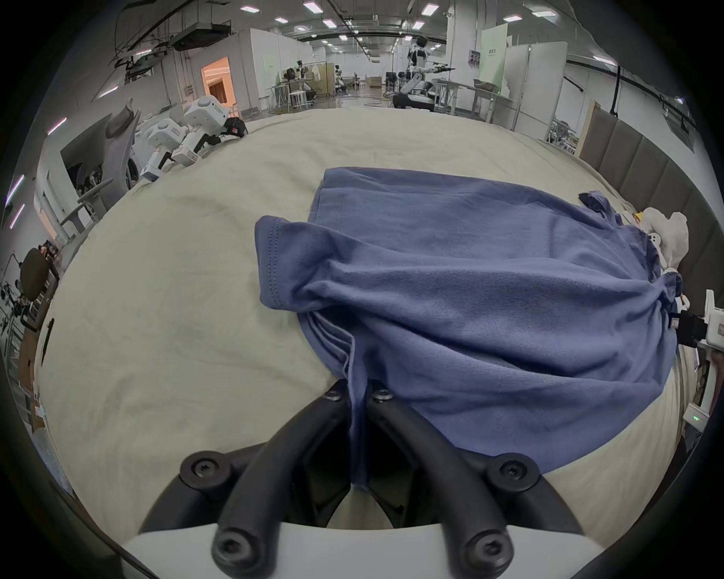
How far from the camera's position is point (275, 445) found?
0.179ft

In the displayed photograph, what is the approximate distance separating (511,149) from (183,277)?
65.7 centimetres

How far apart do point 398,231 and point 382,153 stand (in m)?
0.19

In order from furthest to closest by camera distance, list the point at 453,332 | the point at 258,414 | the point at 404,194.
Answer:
the point at 404,194, the point at 453,332, the point at 258,414

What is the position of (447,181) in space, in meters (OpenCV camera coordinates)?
(0.090, -0.114, 0.196)

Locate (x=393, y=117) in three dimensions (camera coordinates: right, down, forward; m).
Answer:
(0.087, -0.487, 0.471)

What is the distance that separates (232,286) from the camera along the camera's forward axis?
0.426ft

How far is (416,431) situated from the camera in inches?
2.44

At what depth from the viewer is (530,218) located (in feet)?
0.56

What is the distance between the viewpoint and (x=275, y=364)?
10.0 cm

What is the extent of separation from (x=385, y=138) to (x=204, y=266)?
34.8 centimetres

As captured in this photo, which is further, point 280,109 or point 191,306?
point 280,109

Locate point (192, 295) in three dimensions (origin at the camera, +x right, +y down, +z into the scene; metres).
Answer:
(-0.125, 0.004, 0.126)

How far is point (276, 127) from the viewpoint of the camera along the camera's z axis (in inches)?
17.73

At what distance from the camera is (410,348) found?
0.10 metres

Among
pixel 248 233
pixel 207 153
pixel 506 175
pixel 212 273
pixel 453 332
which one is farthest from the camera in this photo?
pixel 207 153

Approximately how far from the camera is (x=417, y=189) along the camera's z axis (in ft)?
0.63

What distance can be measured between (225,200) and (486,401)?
0.980 feet

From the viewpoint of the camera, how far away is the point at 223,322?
0.373 ft

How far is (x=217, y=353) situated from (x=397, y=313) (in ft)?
0.34

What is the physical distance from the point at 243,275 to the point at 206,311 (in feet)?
0.12

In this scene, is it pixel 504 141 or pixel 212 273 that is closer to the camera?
pixel 212 273

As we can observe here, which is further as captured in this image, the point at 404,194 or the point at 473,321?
the point at 404,194
